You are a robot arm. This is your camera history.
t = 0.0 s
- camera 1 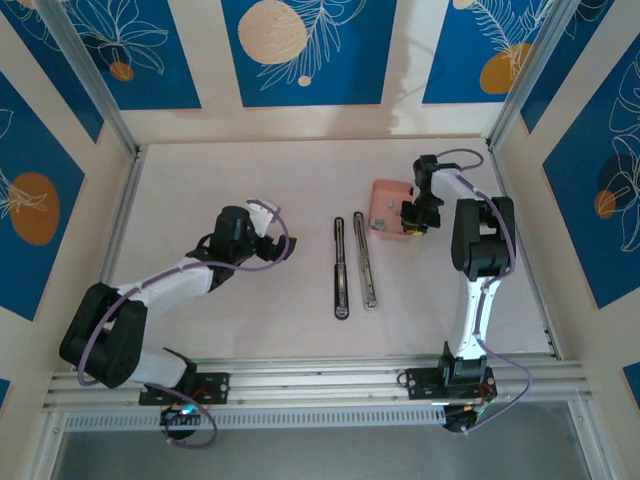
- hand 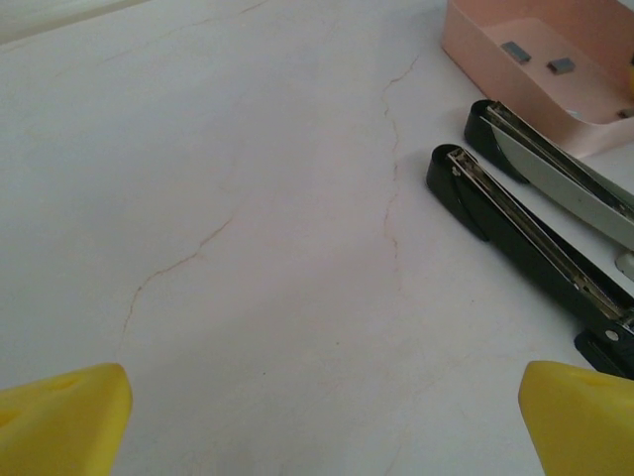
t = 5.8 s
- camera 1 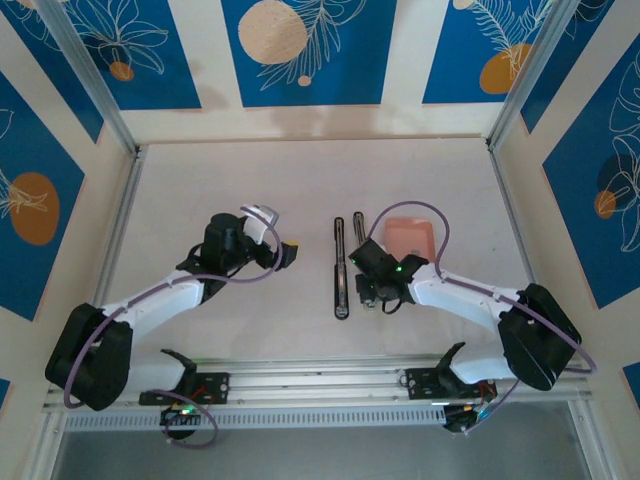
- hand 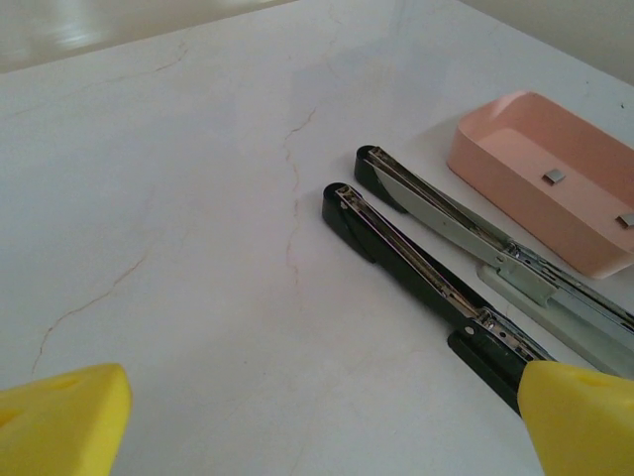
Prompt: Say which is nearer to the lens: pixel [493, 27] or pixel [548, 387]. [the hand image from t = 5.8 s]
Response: pixel [548, 387]

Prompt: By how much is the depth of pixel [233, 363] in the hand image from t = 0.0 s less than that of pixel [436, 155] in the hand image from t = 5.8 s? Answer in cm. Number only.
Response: 17

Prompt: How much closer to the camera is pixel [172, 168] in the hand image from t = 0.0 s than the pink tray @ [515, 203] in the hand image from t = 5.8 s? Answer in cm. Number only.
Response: 5

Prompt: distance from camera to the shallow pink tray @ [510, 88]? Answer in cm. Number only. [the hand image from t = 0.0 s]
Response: 30

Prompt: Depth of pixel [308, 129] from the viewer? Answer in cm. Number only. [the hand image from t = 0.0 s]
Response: 30

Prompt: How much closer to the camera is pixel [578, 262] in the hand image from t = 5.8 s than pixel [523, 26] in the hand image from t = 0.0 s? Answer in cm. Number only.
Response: 7

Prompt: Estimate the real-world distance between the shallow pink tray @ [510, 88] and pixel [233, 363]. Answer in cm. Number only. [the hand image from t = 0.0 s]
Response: 28

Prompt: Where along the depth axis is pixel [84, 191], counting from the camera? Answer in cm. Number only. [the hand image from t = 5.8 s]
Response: 30

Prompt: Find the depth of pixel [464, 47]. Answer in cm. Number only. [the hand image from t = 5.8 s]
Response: 53

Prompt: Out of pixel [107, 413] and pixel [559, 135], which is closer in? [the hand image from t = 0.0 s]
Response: pixel [107, 413]

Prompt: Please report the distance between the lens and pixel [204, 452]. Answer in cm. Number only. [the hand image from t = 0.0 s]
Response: 19

